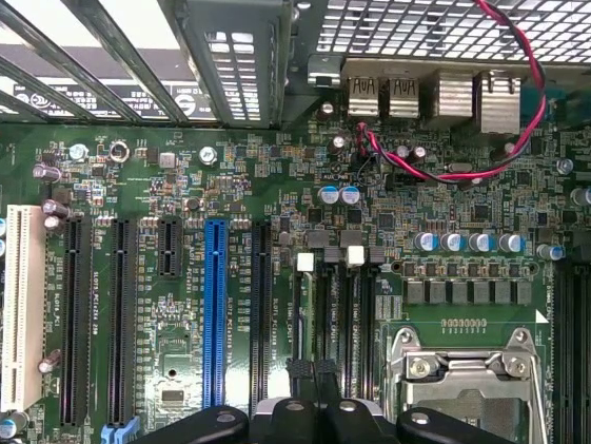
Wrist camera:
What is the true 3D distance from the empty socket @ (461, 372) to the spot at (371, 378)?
41 mm
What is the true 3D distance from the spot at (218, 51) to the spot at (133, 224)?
104 mm
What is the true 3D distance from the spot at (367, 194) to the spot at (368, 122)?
33 mm
